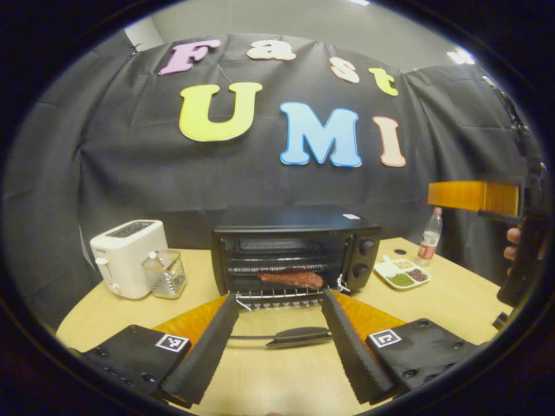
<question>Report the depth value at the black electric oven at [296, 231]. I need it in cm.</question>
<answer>About 33 centimeters</answer>
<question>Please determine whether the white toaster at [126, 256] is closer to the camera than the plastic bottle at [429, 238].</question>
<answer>Yes</answer>
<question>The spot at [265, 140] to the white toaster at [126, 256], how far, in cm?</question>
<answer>About 63 centimeters</answer>
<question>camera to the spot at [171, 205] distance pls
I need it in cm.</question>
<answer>About 62 centimeters</answer>
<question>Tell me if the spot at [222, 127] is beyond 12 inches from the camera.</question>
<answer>Yes</answer>
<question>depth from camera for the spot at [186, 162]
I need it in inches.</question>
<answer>About 24 inches</answer>
